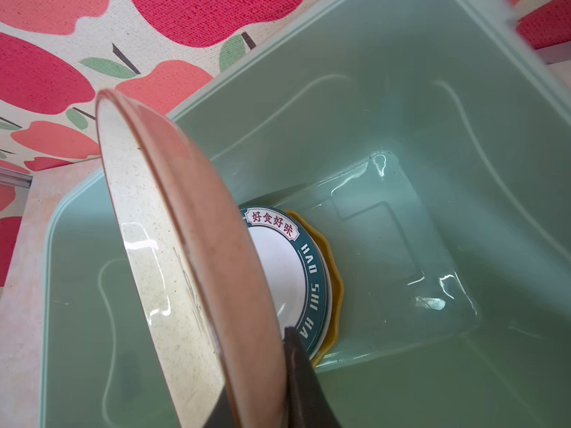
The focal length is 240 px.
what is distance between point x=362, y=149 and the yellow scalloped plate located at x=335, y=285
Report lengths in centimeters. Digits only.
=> 15.4
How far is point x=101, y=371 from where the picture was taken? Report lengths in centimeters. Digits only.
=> 20.7
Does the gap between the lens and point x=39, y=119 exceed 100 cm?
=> No.
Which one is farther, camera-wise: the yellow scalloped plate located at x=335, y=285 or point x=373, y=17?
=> yellow scalloped plate located at x=335, y=285
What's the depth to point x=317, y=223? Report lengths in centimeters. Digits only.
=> 31.9
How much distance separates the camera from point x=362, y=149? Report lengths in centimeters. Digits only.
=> 29.4
